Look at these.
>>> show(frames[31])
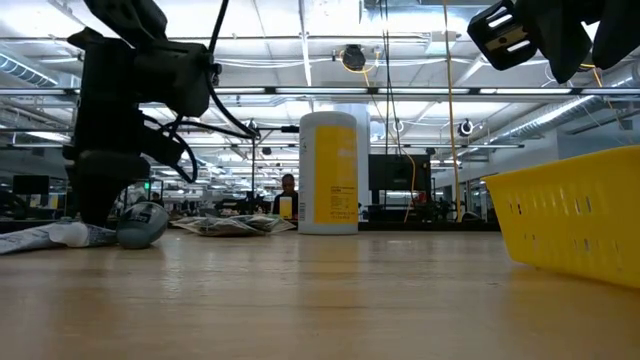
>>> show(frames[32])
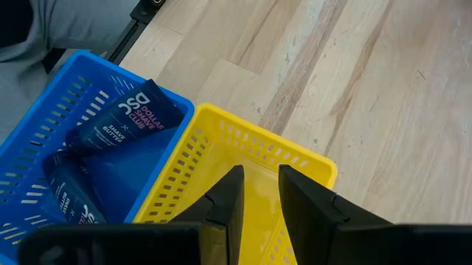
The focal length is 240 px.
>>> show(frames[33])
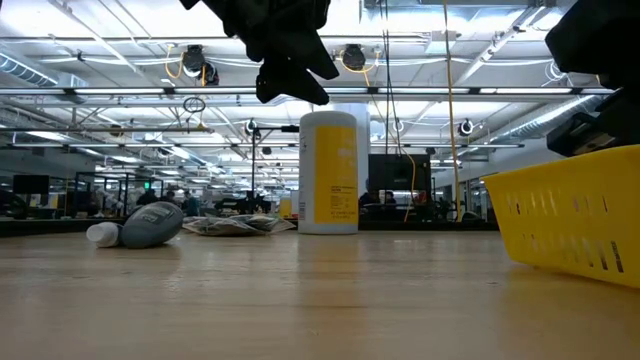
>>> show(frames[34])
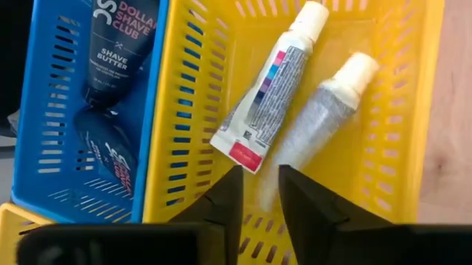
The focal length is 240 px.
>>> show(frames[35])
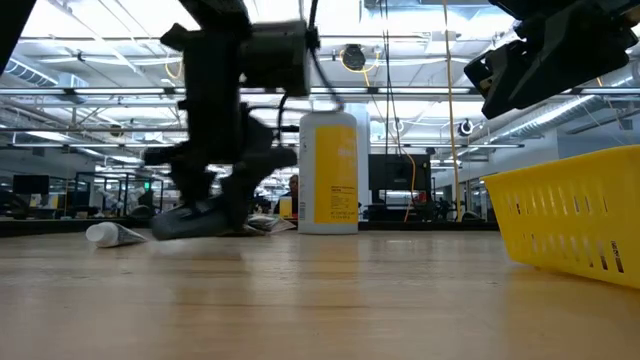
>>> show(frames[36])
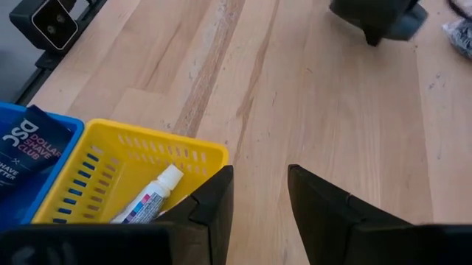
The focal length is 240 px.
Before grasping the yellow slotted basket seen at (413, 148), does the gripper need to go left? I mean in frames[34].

No.

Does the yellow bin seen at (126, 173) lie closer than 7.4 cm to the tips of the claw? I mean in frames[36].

No.

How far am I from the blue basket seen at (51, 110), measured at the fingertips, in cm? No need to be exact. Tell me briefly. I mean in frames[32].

approx 18 cm

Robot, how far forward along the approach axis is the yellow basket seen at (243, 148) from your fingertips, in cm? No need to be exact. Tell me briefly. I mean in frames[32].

It's 10 cm.

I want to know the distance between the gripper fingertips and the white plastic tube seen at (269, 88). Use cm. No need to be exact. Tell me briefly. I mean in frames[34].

I estimate 5 cm.

